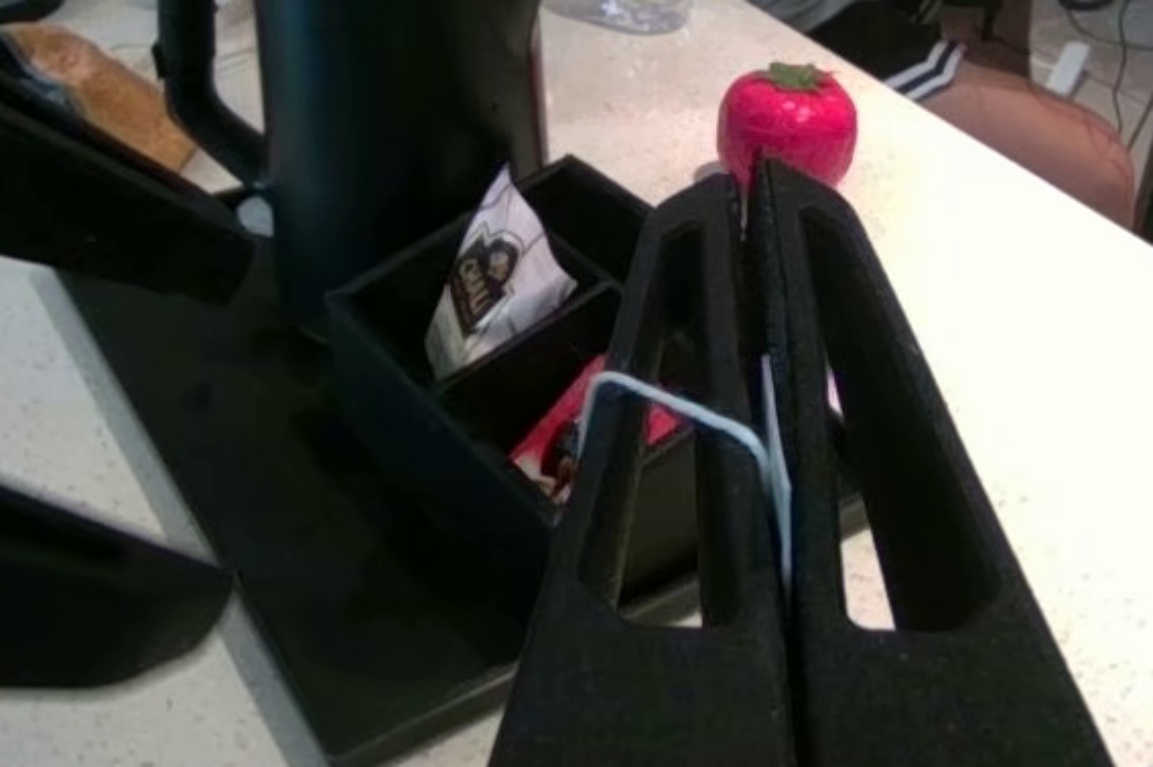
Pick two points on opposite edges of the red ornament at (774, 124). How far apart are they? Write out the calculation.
Actual size ~ 7.3 cm
Opposite edges: (718, 126), (856, 123)
Apparent size = sqrt((856 - 718)**2 + (126 - 123)**2) = 138 px
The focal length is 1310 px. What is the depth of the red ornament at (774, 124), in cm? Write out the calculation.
Distance from the camera = focal length * actual size / apparent size = 1310 * 7.3 / 138 = 69.3 cm
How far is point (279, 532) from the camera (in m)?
0.491
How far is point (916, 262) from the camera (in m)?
0.667
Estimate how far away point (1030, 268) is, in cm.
66.5
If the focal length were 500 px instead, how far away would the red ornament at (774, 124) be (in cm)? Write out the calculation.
Distance from the camera = focal length * actual size / apparent size = 500 * 7.3 / 138 = 26.4 cm
